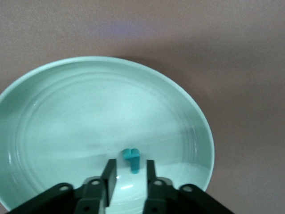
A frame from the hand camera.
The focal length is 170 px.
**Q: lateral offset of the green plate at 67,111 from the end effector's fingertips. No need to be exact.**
Just about 58 mm left.

